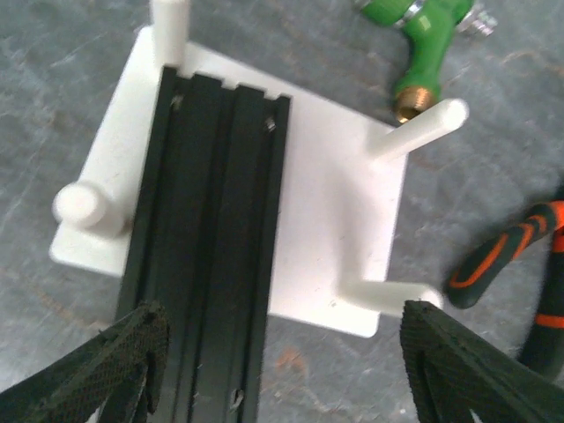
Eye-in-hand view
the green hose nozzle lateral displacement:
Right by 9.1 cm
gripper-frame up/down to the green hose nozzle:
Up by 8.9 cm
